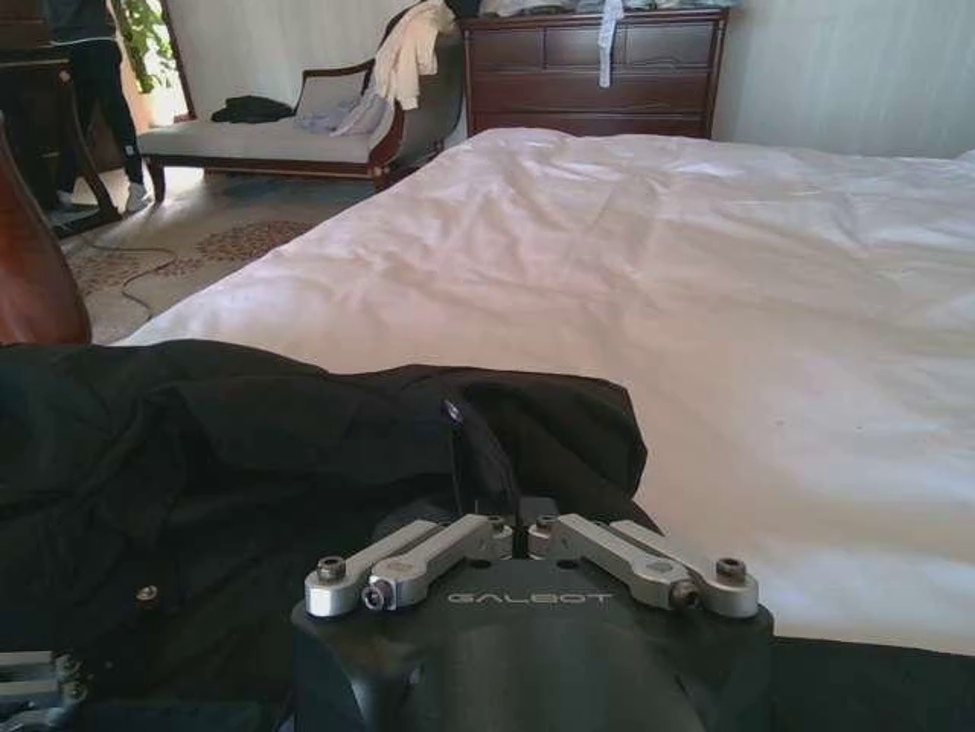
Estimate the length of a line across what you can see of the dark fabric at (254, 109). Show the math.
True span ≈ 45.3 cm
Edge pixels: (218, 109), (293, 109)
Apparent span = 293 - 218 = 75 px
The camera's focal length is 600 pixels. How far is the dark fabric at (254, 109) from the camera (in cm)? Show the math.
Distance from the camera = focal length * true span / apparent span = 600 * 45.3 / 75 = 362.4 cm
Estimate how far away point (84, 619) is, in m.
0.312
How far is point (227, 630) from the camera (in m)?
0.309
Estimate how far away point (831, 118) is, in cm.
288.8
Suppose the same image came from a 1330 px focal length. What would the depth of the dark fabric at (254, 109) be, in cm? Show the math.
Distance from the camera = focal length * true span / apparent span = 1330 * 45.3 / 75 = 803.3 cm
